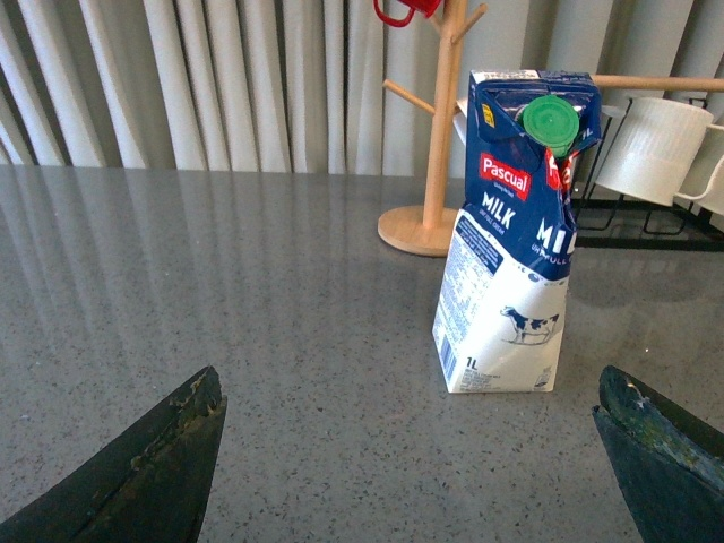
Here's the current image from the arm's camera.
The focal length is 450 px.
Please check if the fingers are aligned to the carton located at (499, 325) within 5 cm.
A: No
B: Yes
A
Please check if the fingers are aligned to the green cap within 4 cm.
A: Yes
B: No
B
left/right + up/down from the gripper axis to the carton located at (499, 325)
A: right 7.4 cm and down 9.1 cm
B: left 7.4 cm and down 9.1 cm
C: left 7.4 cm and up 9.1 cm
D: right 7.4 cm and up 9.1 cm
A
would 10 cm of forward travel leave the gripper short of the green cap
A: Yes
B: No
A
